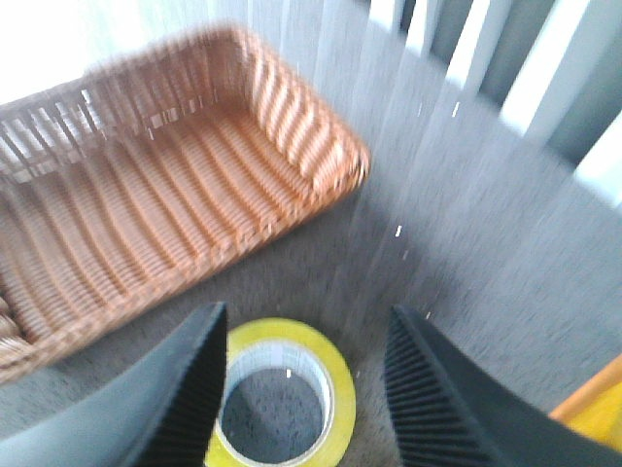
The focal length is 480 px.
Taking 30 centimetres as the threshold, is the spot at (329, 235) beyond it from the camera?
A. Yes
B. No
A
Does the camera see the spot at (65, 397) at a greater distance than the spot at (316, 189)?
A. No
B. Yes
A
In terms of depth, which comes first from the camera: the spot at (52, 155) or the spot at (453, 140)?
A. the spot at (453, 140)
B. the spot at (52, 155)
B
Depth estimate for the spot at (599, 206), please.
A. 81.9 centimetres
B. 28.8 centimetres
C. 48.6 centimetres
C
